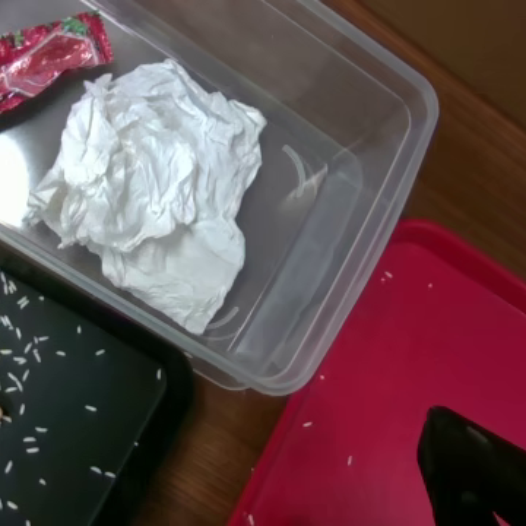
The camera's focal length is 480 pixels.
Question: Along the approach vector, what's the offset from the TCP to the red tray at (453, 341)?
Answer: around 0.211 m

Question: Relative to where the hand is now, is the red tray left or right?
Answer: right

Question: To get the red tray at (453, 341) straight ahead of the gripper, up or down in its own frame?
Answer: down

